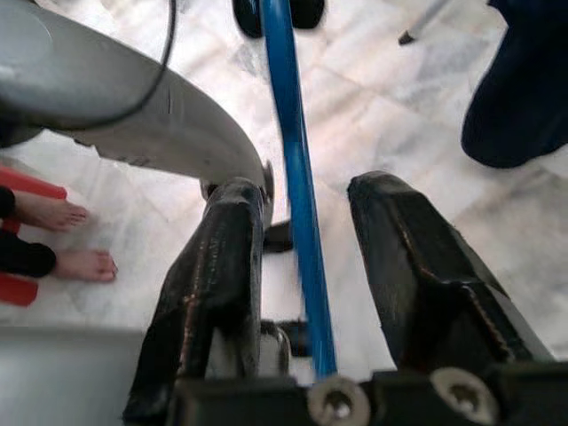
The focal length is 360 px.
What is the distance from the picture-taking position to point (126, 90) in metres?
0.265

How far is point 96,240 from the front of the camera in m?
1.001

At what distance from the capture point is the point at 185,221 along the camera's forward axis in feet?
3.100

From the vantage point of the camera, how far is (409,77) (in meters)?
0.920

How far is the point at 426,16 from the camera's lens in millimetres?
886

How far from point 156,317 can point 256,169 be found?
1.211ft

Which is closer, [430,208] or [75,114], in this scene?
[430,208]

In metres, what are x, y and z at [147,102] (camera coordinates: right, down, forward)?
(-0.105, -0.083, 0.278)

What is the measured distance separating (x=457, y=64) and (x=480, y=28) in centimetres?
12.6

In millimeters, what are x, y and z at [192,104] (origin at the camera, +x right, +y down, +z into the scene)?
(-82, -93, 320)

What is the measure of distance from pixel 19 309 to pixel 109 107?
3.269ft

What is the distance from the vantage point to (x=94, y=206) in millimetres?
1043

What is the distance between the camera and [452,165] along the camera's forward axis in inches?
31.99

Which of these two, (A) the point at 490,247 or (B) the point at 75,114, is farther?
(A) the point at 490,247

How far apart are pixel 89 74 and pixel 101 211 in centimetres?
87.7

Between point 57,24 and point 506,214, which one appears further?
point 506,214

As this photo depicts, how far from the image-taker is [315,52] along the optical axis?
40.05 inches

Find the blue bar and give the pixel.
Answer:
[292,177]
